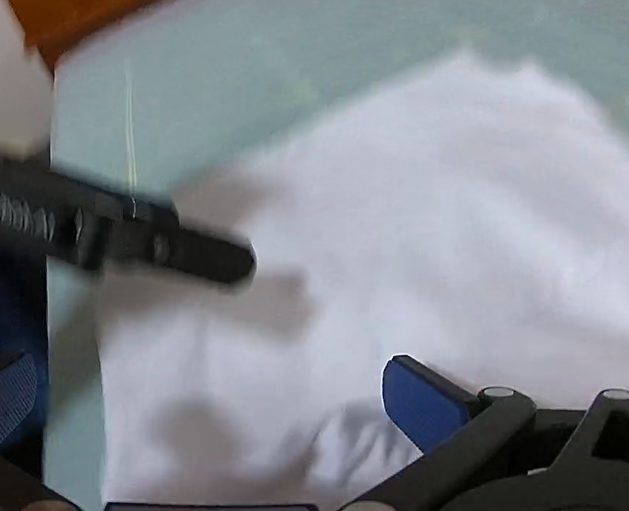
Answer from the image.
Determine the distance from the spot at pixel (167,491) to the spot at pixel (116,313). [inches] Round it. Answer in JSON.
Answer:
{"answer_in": 5}
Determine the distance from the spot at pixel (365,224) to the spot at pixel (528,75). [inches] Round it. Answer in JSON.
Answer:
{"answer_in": 8}
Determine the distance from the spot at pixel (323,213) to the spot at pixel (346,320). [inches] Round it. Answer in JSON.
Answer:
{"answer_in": 3}
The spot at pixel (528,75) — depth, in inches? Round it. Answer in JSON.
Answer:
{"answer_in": 15}
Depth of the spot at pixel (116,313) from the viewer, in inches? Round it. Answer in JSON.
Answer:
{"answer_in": 11}
